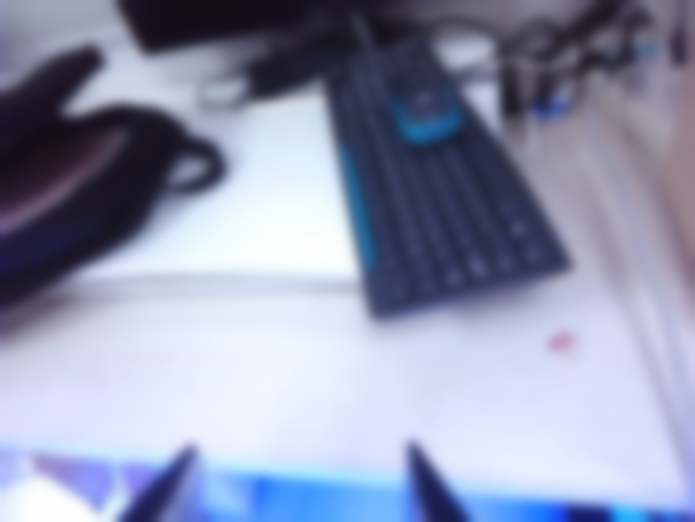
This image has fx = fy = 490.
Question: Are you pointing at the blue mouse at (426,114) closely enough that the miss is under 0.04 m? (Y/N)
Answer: N

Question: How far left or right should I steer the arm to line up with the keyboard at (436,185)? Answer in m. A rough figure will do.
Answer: 0.07 m to the right

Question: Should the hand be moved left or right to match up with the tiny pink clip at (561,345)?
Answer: Right

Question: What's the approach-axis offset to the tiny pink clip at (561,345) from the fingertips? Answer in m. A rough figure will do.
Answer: About 0.22 m

